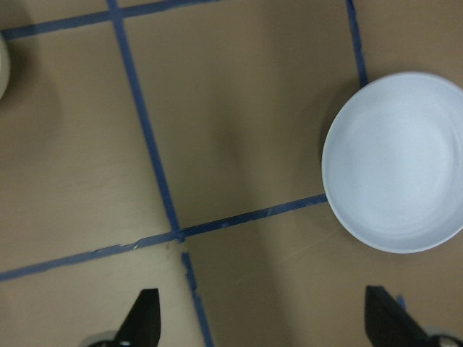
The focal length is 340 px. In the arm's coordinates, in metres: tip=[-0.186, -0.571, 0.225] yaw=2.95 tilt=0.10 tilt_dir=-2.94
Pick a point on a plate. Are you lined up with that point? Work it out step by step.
Plate: at (393, 163)
Where the gripper would land: (228, 211)
Error right in the image ~ 0.194 m
Error up in the image ~ 0.052 m
Image right, in the arm's axes = (cos(yaw), sin(yaw)) = (cos(2.95), sin(2.95)) = (-0.982, 0.190)
Image up, in the arm's axes = (-sin(yaw), cos(yaw)) = (-0.190, -0.982)
Move = error right * image right + error up * image up = 0.194 * (-0.982, 0.190) + 0.052 * (-0.190, -0.982) = (-0.200, -0.014) m
Goal = tip + move = (-0.186, -0.571) + (-0.200, -0.014) = (-0.386, -0.585) m
Length of the move = sqrt((-0.200)**2 + (-0.014)**2) = 0.200 m
Lined up (within 0.02 m)? 0.200 >= 0.02, so no
